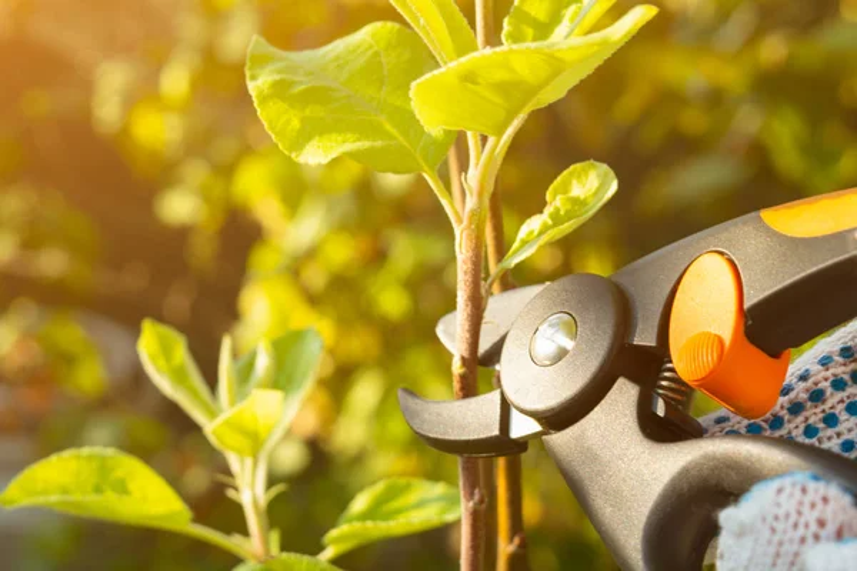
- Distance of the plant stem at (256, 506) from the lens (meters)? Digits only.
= 0.41
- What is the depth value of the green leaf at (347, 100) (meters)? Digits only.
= 0.33
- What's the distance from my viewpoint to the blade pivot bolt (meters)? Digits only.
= 0.32
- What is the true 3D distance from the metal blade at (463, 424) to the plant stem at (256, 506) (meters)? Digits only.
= 0.10
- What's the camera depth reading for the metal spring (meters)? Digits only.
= 0.32
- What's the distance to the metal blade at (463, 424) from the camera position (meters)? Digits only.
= 0.33
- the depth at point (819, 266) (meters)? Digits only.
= 0.29
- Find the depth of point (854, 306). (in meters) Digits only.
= 0.29
